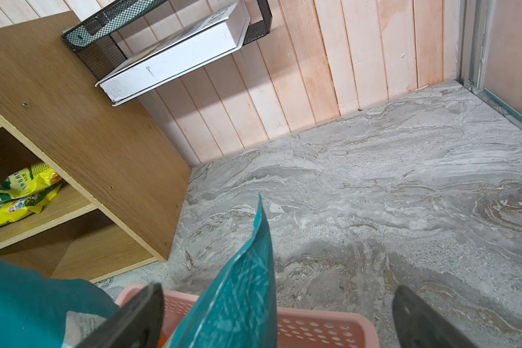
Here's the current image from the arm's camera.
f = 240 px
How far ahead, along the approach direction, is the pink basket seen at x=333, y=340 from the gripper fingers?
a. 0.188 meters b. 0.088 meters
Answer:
b
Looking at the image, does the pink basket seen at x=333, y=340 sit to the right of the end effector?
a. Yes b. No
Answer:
a
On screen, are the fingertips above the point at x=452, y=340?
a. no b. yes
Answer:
b
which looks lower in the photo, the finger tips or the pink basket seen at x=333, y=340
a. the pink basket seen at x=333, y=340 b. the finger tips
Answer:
a
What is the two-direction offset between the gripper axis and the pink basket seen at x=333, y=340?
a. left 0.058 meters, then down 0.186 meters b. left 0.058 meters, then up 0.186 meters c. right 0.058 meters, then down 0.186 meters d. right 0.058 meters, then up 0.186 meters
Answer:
c
